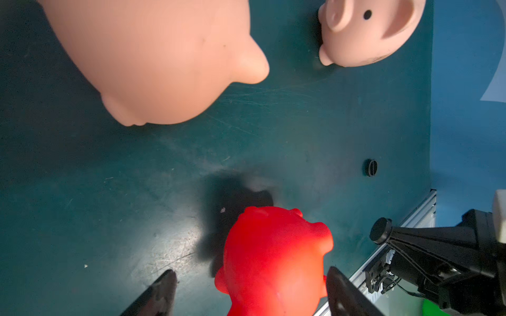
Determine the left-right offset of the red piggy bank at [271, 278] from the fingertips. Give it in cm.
It's 1.7 cm right.

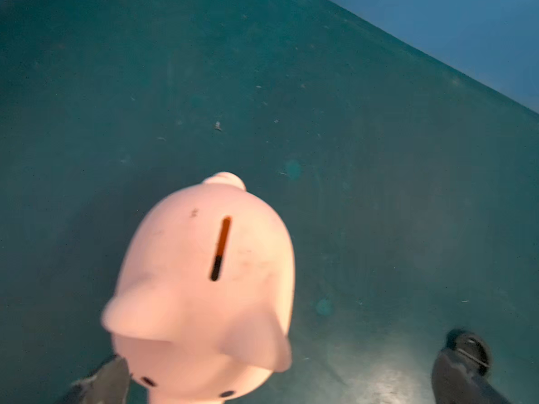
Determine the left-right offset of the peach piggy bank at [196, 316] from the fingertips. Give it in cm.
It's 3.7 cm left.

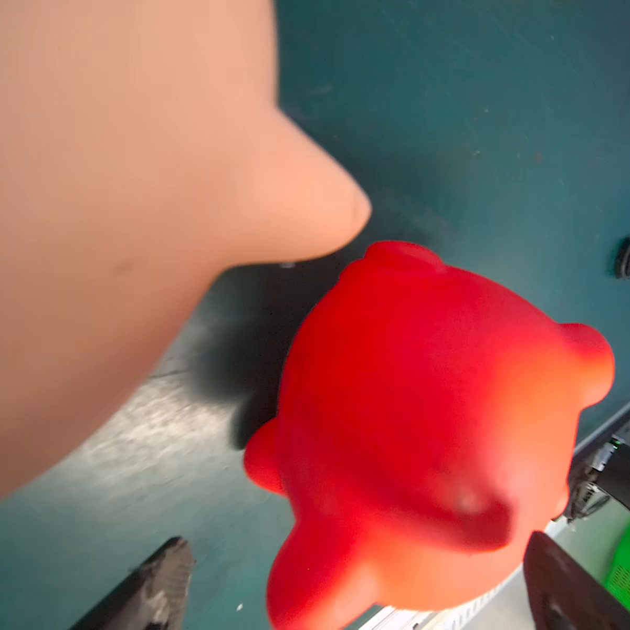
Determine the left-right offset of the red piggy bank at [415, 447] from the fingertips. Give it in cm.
It's 1.5 cm right.

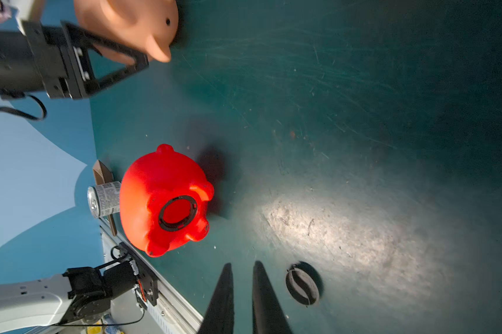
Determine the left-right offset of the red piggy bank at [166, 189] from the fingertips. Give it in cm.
It's 7.4 cm left.

